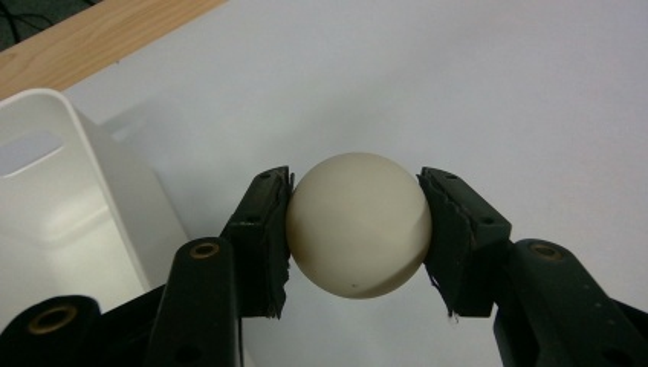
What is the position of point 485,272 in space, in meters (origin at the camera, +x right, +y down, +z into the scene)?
(0.036, 0.020, 0.074)

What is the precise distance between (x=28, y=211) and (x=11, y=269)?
39 mm

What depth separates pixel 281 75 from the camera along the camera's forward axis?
272 mm

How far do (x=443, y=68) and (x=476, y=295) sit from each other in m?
0.236

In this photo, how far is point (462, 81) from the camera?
265 mm

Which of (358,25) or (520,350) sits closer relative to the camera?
(520,350)

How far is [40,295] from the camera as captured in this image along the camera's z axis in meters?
0.209

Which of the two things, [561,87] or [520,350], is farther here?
[561,87]

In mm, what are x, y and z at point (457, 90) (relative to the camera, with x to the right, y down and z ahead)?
(106, -74, 263)

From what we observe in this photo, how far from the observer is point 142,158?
25.4cm

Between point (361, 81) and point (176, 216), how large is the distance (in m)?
0.174

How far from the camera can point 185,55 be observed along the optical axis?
0.922ft

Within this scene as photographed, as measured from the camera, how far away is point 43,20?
44.97 inches

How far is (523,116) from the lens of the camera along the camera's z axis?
0.254 m

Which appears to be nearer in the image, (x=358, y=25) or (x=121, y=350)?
(x=121, y=350)

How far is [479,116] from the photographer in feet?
0.838

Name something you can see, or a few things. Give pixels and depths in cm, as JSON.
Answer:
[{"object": "cream-white ball", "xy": [356, 224], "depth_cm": 8.2}, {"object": "white plastic bin", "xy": [69, 199], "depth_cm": 23.3}]

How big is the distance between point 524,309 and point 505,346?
0.043 ft
